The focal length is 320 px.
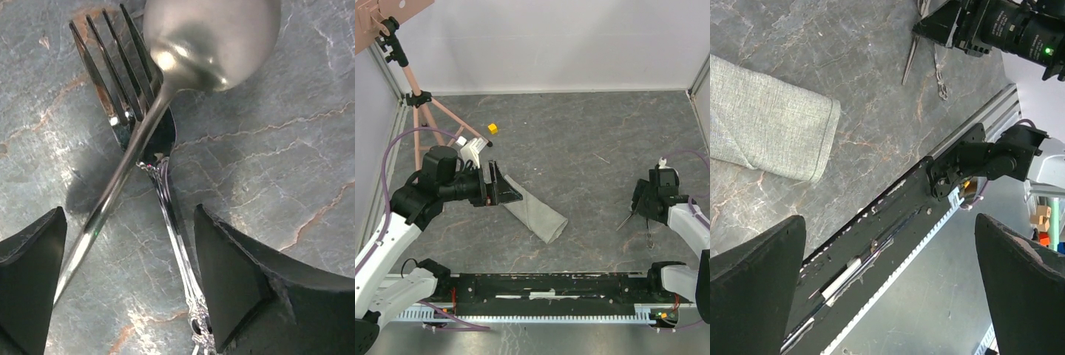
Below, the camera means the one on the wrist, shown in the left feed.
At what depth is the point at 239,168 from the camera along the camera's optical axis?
0.488 feet

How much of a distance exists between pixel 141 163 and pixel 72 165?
33 mm

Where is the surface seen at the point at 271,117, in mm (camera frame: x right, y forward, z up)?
(39, 142, 25)

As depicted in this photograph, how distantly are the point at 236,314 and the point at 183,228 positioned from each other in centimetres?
6.8

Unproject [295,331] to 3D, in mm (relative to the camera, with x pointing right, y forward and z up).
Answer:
(22, 62, -29)

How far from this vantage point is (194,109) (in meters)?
0.139

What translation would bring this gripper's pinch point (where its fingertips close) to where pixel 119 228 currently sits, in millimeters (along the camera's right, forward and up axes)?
(-7, 10, -8)

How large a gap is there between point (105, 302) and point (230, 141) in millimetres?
110

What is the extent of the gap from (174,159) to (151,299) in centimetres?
8.0

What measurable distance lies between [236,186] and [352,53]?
6.9 cm

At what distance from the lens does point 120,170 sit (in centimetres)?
14.4

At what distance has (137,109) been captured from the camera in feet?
0.445

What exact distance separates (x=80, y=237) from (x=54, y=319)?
0.197 feet

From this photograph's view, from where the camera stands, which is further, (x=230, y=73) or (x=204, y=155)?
(x=204, y=155)

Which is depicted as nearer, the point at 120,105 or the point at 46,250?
the point at 46,250

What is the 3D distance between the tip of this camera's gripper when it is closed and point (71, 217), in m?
0.032

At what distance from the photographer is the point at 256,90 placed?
137mm

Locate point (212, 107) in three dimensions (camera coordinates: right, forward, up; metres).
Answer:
(0.014, 0.139, 0.030)

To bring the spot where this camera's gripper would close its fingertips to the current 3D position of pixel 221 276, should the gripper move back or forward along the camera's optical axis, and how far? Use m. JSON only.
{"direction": "back", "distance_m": 0.040}

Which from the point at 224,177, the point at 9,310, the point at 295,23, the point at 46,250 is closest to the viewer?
the point at 9,310

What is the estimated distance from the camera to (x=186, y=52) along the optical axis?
106 mm

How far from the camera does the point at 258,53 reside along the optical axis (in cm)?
11.0

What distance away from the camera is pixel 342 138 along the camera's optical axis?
0.146 metres

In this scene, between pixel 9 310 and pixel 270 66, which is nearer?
pixel 9 310

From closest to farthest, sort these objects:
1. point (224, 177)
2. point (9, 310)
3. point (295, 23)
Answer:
point (9, 310) < point (295, 23) < point (224, 177)

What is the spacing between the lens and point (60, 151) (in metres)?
0.143

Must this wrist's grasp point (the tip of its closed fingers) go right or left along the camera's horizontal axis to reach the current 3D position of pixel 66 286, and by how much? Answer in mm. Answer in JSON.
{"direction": "left", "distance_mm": 39}
